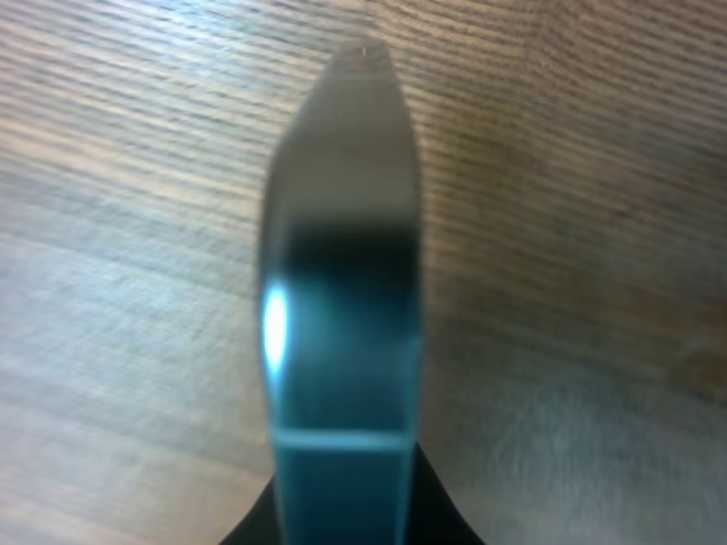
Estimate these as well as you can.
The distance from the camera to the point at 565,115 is 11.0 centimeters.
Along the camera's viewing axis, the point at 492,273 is 12.7 centimeters out.
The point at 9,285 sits 14.9 centimeters from the camera.
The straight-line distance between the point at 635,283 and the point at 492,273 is 3.5 centimeters.
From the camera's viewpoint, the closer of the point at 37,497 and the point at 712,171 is the point at 712,171.
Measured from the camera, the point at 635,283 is 12.3 centimeters away.
